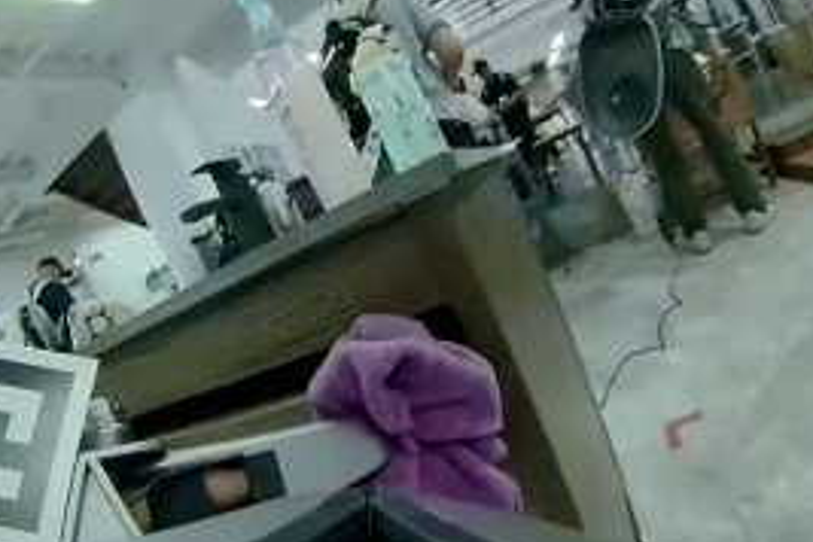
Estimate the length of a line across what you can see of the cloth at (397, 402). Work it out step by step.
Real size ≈ 9.1 cm
Edges: (322, 365), (507, 458)
Apparent size = √((507 − 322)² + (458 − 365)²) = 207 px
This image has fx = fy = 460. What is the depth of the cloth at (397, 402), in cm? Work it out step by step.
Distance from the camera = focal length × real size ÷ apparent size = 460 × 9.1 ÷ 207 = 20.2 cm
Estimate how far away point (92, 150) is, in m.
3.93
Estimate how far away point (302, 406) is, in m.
0.27
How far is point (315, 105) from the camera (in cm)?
31.9
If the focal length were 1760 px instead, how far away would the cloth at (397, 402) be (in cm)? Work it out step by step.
Distance from the camera = focal length × real size ÷ apparent size = 1760 × 9.1 ÷ 207 = 77.4 cm
